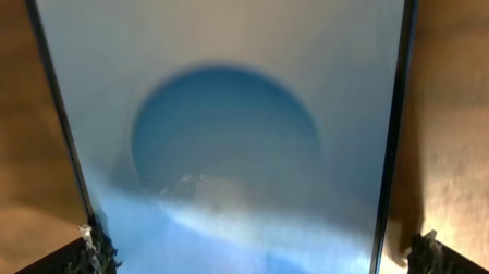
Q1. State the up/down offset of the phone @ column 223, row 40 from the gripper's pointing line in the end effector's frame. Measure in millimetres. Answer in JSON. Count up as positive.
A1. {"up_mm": 56}

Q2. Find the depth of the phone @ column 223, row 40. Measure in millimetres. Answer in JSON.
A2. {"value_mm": 77}

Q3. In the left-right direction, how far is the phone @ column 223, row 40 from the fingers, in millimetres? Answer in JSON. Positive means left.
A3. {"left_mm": 7}

